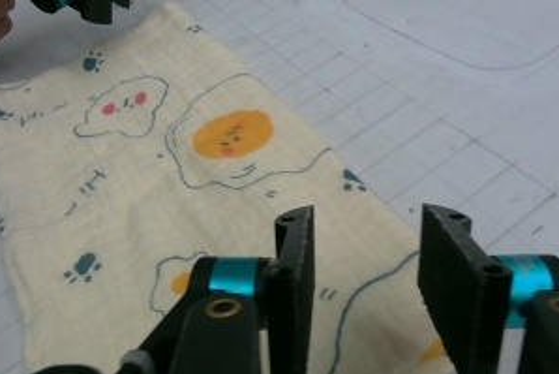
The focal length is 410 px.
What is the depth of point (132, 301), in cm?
16.1
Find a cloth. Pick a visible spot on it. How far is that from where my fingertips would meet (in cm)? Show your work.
Where the fingertips would meet: at (358, 249), depth ~ 11.2 cm
Cloth: at (151, 155), depth ~ 20.9 cm
Ahead = object depth - fingertip depth = 20.9 - 11.2 = 9.7 cm
Right of the fingertips ~ -9.9 cm
Down from the fingertips ~ -4.3 cm
Straight-line distance = sqrt(ahead**2 + right**2 + down**2) = sqrt(9.7**2 + (-9.9)**2 + (-4.3)**2) = 14.5 cm
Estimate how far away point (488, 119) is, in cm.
17.6
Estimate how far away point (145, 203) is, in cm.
19.1
